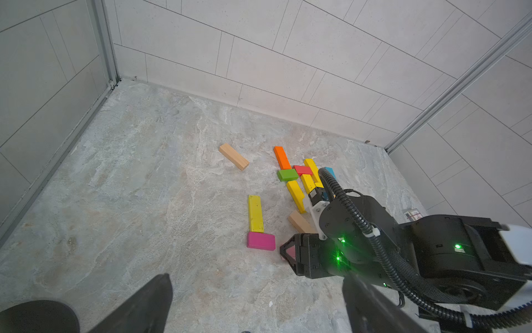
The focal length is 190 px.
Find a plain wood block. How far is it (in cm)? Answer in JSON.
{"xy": [298, 221], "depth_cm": 43.5}
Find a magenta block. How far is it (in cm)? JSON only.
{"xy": [261, 241], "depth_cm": 38.5}
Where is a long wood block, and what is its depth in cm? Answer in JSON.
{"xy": [226, 149], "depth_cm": 49.9}
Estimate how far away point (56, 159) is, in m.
0.393
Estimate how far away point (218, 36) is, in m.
0.527
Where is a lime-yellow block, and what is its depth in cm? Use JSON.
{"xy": [253, 199], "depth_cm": 44.1}
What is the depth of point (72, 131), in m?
0.438
